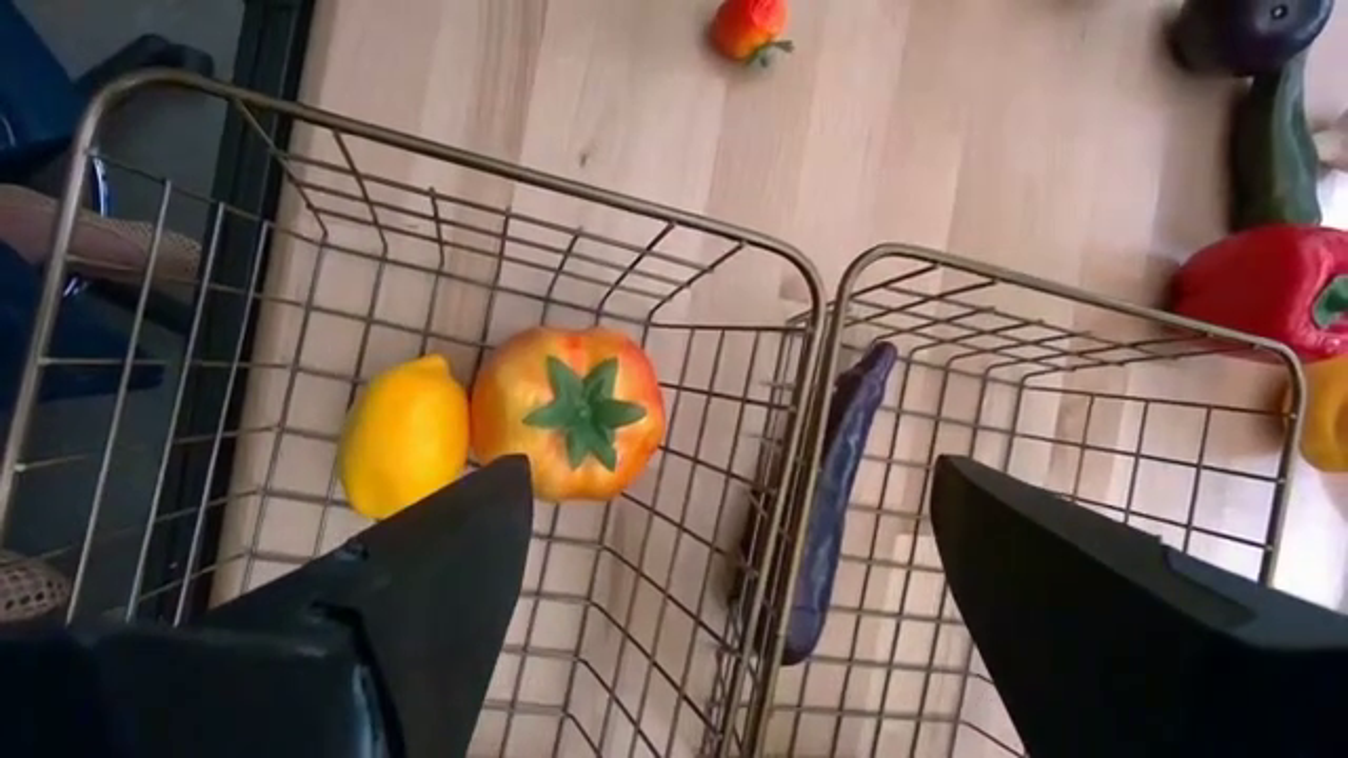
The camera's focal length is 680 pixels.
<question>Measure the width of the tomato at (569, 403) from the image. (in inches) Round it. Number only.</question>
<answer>3</answer>
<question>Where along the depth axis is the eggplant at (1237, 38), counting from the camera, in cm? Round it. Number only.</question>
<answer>38</answer>
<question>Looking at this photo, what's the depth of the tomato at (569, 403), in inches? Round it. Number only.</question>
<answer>11</answer>
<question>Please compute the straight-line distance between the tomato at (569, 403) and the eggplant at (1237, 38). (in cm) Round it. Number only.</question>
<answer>42</answer>
